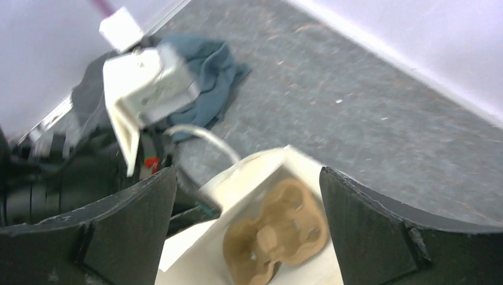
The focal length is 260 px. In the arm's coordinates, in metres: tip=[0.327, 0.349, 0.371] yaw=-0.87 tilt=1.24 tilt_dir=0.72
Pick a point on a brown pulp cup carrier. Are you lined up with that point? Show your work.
Brown pulp cup carrier: pixel (282, 237)
Spot straight below the gripper: (260, 213)
Error right in the picture ≈ 0.031 m
Error up in the picture ≈ -0.036 m
Picture right, in the arm's axes = (cos(yaw), sin(yaw)) = (cos(-0.87), sin(-0.87)) = (0.645, -0.764)
Picture up, in the arm's axes = (-sin(yaw), cos(yaw)) = (0.764, 0.645)
Move = error right × picture right + error up × picture up = 0.031 × (0.645, -0.764) + (-0.036) × (0.764, 0.645) = (-0.008, -0.047) m
Goal = tip + move = (0.327, 0.349) + (-0.008, -0.047) = (0.319, 0.302) m
Length of the move = √((-0.008)² + (-0.047)²) = 0.048 m
Lined up (within 0.02 m)? 0.048 ≥ 0.02, so no
